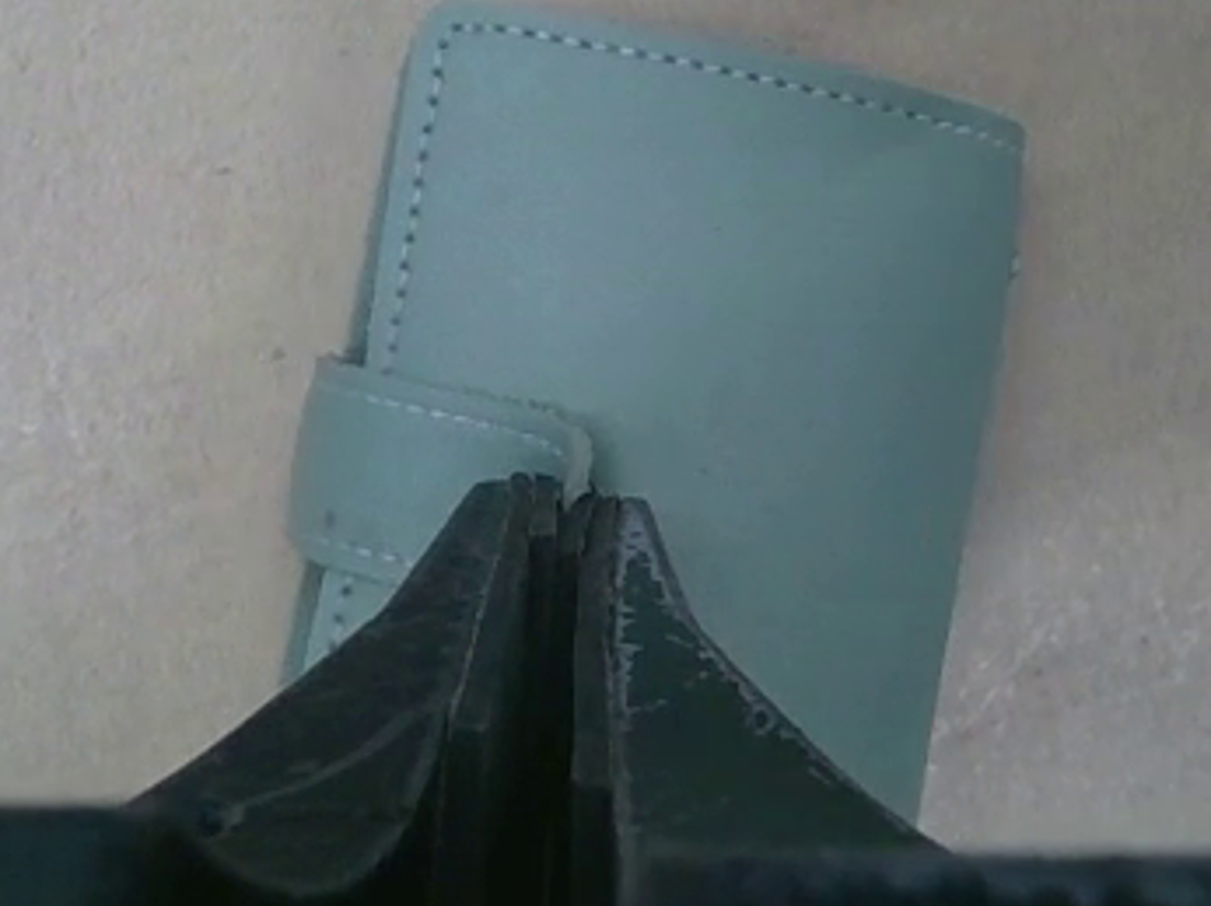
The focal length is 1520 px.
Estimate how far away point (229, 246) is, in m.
0.186
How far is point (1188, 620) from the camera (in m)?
0.201
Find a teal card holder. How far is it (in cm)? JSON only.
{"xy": [719, 267], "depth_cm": 16.2}
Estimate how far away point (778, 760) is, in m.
0.081
